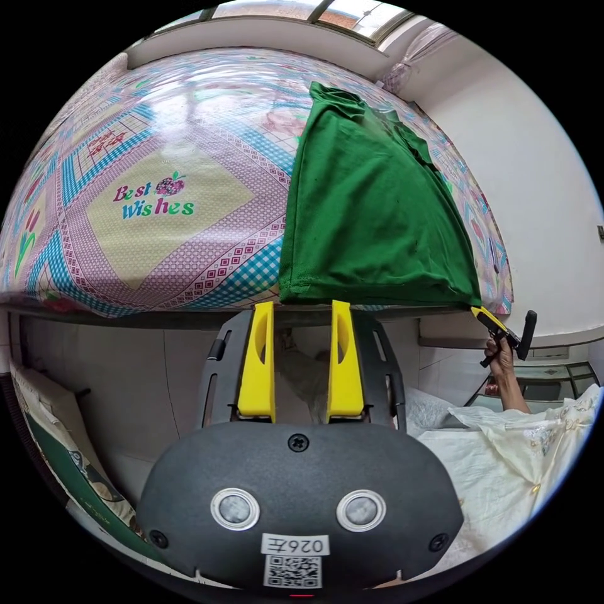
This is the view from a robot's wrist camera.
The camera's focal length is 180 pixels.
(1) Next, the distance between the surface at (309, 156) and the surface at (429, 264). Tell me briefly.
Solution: It's about 13.9 inches.
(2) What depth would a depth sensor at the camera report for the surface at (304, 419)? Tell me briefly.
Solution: The depth is 44.9 inches.
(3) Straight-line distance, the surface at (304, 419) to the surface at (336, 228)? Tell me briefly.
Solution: 51.1 inches
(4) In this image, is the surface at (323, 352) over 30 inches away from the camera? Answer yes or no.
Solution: Yes.
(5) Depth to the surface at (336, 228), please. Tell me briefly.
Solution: Looks like 10.0 inches.
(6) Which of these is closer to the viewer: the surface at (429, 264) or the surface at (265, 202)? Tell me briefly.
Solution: The surface at (265, 202), I think.
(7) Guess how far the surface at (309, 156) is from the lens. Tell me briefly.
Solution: Roughly 10.1 inches.
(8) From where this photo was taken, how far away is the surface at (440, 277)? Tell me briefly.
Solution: It's about 12.9 inches away.
